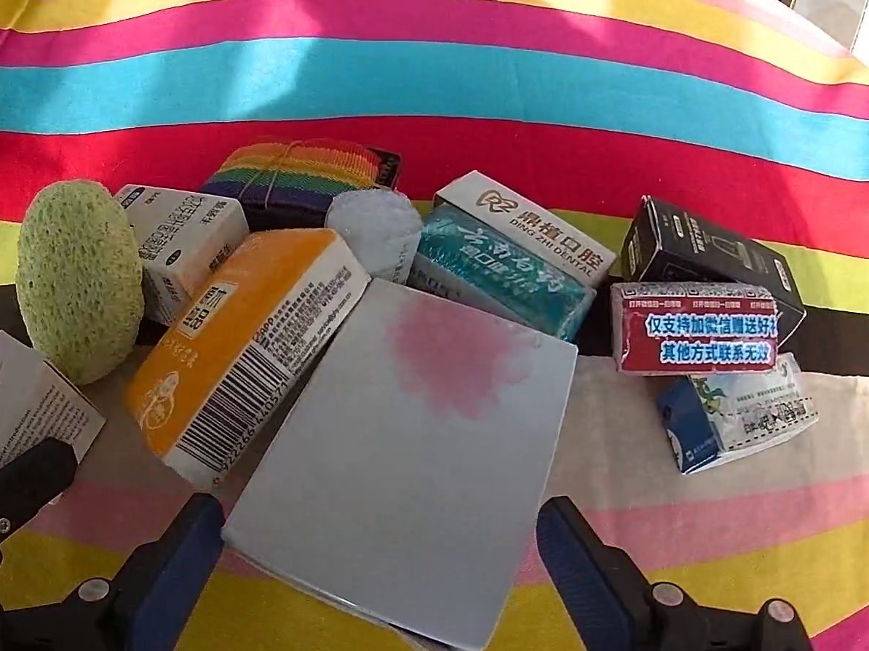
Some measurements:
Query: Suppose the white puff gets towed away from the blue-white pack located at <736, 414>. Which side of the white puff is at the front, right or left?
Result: Left
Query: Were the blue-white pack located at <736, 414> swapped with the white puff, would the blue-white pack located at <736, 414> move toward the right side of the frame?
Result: No
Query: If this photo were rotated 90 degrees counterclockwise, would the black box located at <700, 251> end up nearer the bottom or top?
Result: Top
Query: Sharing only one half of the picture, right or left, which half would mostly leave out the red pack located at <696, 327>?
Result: Left
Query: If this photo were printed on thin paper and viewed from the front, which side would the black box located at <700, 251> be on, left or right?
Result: Right
